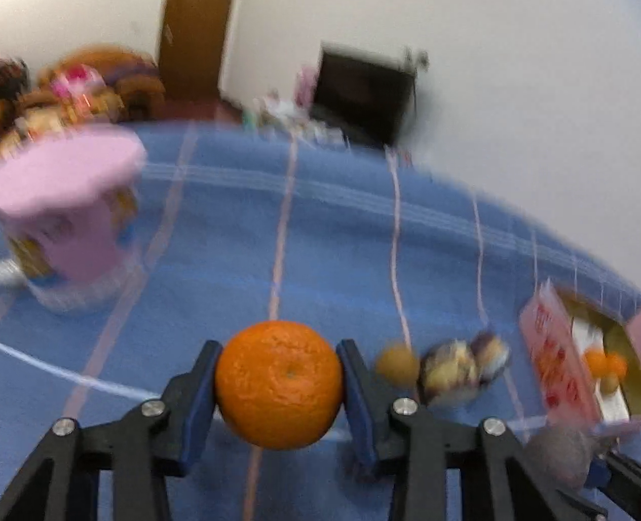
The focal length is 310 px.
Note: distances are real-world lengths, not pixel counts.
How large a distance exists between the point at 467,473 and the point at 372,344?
0.123 meters

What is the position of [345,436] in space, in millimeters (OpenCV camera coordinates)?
(14, 85, 134)

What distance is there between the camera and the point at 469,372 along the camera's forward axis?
0.150 m

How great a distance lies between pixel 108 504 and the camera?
80 mm

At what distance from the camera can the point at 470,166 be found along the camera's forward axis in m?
1.256

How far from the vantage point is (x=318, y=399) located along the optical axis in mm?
90

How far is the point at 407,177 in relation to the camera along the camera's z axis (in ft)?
0.870

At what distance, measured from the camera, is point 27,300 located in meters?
0.127

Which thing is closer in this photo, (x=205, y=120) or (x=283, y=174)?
(x=283, y=174)

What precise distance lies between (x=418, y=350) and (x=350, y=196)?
0.422 ft

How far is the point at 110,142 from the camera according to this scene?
140 millimetres

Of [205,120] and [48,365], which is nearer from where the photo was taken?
[48,365]

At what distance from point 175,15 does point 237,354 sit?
430.5 centimetres

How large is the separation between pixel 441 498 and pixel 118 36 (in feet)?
14.085

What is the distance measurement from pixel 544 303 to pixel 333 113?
1.789m

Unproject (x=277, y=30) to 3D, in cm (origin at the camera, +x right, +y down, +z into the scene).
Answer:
(-32.0, -219.9, 235.0)

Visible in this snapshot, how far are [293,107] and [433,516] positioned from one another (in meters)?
2.226

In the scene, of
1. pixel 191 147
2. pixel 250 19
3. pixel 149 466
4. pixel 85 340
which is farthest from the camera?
pixel 250 19

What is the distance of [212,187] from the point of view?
22.8cm

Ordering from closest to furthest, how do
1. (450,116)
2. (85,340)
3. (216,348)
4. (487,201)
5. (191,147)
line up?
(216,348), (85,340), (191,147), (487,201), (450,116)

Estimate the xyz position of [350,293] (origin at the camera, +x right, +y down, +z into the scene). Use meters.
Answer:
(0.021, 0.022, 0.214)

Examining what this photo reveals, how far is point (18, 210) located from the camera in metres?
0.084
